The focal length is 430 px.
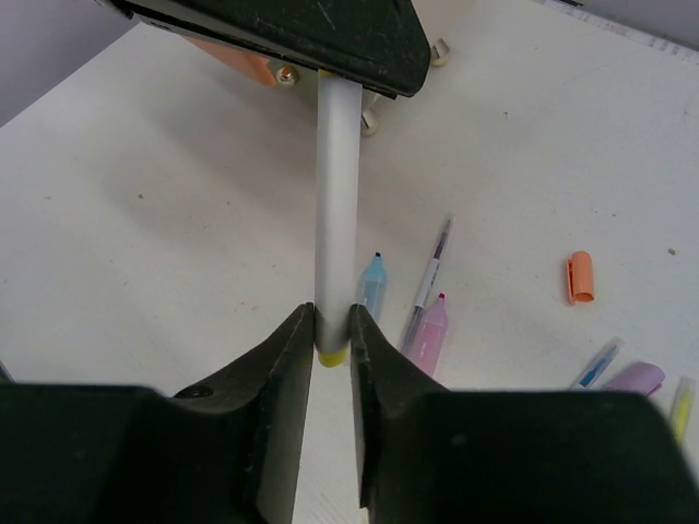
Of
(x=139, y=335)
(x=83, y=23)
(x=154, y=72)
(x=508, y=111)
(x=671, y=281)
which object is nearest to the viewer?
(x=671, y=281)

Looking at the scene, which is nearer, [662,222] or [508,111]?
[662,222]

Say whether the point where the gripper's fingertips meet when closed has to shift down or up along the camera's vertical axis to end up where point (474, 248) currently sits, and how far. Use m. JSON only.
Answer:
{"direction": "up", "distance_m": 0.035}

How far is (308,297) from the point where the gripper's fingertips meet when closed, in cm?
25.2

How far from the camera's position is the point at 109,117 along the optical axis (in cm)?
53.7

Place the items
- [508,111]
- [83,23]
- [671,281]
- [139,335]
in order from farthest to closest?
1. [83,23]
2. [508,111]
3. [139,335]
4. [671,281]

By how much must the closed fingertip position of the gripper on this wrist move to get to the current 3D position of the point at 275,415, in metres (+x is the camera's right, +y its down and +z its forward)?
(-0.006, 0.008, -0.078)

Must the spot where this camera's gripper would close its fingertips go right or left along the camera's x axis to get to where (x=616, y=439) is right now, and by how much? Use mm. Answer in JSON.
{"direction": "right", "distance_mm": 26}

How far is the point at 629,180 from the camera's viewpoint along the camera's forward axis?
0.40 meters

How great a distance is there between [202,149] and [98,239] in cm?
15.1

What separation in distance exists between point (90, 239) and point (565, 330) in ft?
1.58

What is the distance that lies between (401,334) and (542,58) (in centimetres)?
36.0

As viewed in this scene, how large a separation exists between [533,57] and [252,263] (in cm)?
39.1

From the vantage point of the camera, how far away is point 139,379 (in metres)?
0.39

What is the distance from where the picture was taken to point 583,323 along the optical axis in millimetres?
356

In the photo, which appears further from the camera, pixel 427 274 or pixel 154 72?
pixel 154 72

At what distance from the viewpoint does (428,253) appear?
401mm

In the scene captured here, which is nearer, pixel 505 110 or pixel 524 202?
pixel 524 202

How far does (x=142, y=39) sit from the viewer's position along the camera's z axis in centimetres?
59.2

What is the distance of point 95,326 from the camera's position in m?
0.42

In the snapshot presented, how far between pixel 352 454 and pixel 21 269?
40.5 cm

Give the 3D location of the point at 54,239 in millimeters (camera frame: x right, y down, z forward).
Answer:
(-328, -32, 469)

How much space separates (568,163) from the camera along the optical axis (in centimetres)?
42.1

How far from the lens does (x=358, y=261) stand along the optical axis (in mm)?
407

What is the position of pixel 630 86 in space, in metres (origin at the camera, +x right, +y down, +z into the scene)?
(0.298, -0.193, 0.449)

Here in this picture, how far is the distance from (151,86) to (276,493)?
60.0cm

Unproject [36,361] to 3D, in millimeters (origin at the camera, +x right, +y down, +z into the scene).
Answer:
(-304, 91, 411)
